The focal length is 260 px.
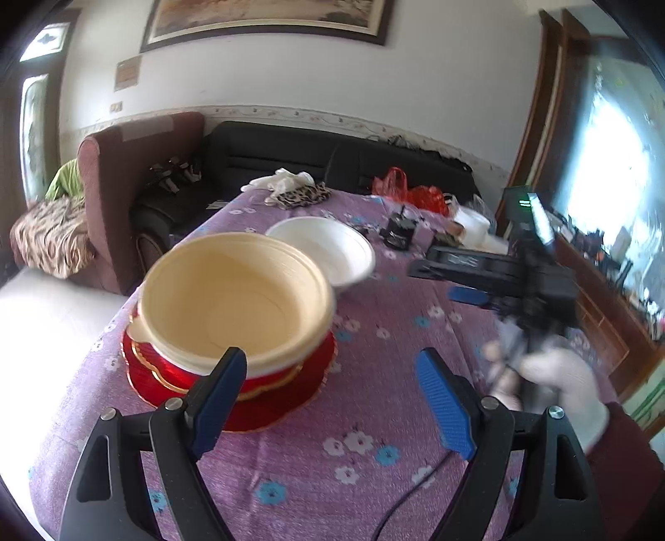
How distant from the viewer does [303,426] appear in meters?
0.202

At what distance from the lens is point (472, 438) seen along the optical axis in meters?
0.060

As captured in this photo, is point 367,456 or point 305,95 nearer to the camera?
point 367,456

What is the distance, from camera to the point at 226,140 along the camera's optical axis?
1329 millimetres

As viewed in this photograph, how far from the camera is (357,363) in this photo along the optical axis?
0.893ft

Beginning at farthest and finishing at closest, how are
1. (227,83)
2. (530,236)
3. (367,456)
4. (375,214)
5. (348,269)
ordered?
1. (227,83)
2. (375,214)
3. (348,269)
4. (367,456)
5. (530,236)

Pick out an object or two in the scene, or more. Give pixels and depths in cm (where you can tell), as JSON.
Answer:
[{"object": "purple flowered tablecloth", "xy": [375, 415], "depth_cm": 22.3}, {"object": "white bowl", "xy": [328, 244], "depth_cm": 40.2}, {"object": "black cable", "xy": [396, 505]}, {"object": "leopard-print cloth", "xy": [298, 195], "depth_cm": 58.6}]

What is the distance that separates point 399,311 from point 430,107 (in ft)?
5.546

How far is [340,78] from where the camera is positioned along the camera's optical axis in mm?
1289

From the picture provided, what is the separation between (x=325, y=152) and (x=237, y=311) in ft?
4.693

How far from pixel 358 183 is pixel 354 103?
60.3cm

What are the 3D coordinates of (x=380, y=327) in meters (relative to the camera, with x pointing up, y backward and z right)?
(-0.060, -0.324, 0.063)

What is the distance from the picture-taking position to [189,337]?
0.165 meters

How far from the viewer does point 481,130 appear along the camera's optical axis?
4.620 ft

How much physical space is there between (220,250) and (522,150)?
6.320ft

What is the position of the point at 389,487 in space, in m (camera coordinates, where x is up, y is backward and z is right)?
(-0.178, -0.163, 0.049)

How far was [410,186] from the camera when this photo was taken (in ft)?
4.684

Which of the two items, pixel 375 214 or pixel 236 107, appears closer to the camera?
pixel 375 214
